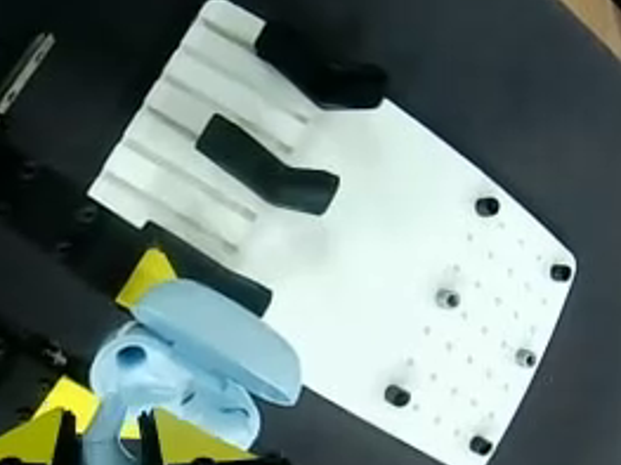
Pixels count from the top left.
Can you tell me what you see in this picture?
I see a white board with black and silvery pegs and black angled pieces on a dark surface, with an open light blue case beside it near my yellow gripper fingers.
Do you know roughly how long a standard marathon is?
A marathon is about 42.2 kilometres long.
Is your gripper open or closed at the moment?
My gripper is at least partly open, with a gap between the fingertips.
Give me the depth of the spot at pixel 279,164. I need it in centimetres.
The depth is 24.0 cm.
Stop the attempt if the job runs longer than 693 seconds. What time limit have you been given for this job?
The time limit is 693 seconds.
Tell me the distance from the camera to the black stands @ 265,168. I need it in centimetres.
Somewhere near 23.5 cm.
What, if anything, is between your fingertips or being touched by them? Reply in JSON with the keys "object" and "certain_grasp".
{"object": "light blue piece by the open light blue case", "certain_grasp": false}
